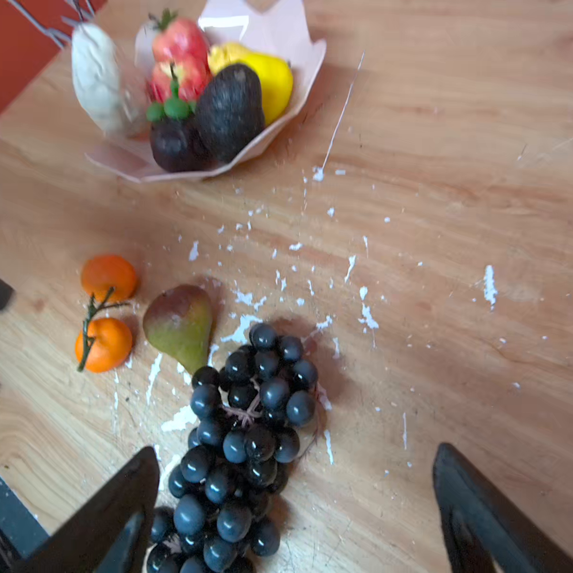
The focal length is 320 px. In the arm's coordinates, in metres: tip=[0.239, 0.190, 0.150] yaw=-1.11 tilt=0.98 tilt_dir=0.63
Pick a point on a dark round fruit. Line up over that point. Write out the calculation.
Dark round fruit: at (300, 408)
Spot straight below the gripper: (350, 463)
Error right in the image ~ -0.022 m
Error up in the image ~ 0.027 m
Image right, in the arm's axes = (cos(yaw), sin(yaw)) = (cos(-1.11), sin(-1.11)) = (0.445, -0.896)
Image up, in the arm's axes = (-sin(yaw), cos(yaw)) = (0.896, 0.445)
Move = error right * image right + error up * image up = -0.022 * (0.445, -0.896) + 0.027 * (0.896, 0.445) = (0.014, 0.032) m
New position = tip + move = (0.239, 0.190) + (0.014, 0.032) = (0.253, 0.222) m
Distance to move = sqrt(0.014**2 + 0.032**2) = 0.035 m
Lined up to begin with (within 0.02 m)? 0.035 >= 0.02, so no
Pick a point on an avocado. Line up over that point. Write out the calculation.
Avocado: at (229, 106)
Spot straight below the gripper: (350, 463)
Error right in the image ~ -0.066 m
Error up in the image ~ 0.227 m
Image right, in the arm's axes = (cos(yaw), sin(yaw)) = (cos(-1.11), sin(-1.11)) = (0.445, -0.896)
Image up, in the arm's axes = (-sin(yaw), cos(yaw)) = (0.896, 0.445)
Move = error right * image right + error up * image up = -0.066 * (0.445, -0.896) + 0.227 * (0.896, 0.445) = (0.174, 0.160) m
New position = tip + move = (0.239, 0.190) + (0.174, 0.160) = (0.413, 0.350) m
Distance to move = sqrt(0.174**2 + 0.160**2) = 0.236 m
Lined up to begin with (within 0.02 m)? 0.236 >= 0.02, so no
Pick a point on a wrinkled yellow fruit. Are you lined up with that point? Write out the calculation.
Wrinkled yellow fruit: at (271, 68)
Spot straight below the gripper: (350, 463)
Error right in the image ~ -0.043 m
Error up in the image ~ 0.300 m
Image right, in the arm's axes = (cos(yaw), sin(yaw)) = (cos(-1.11), sin(-1.11)) = (0.445, -0.896)
Image up, in the arm's axes = (-sin(yaw), cos(yaw)) = (0.896, 0.445)
Move = error right * image right + error up * image up = -0.043 * (0.445, -0.896) + 0.300 * (0.896, 0.445) = (0.250, 0.172) m
New position = tip + move = (0.239, 0.190) + (0.250, 0.172) = (0.489, 0.362) m
Distance to move = sqrt(0.250**2 + 0.172**2) = 0.303 m
Lined up (within 0.02 m)? 0.303 >= 0.02, so no
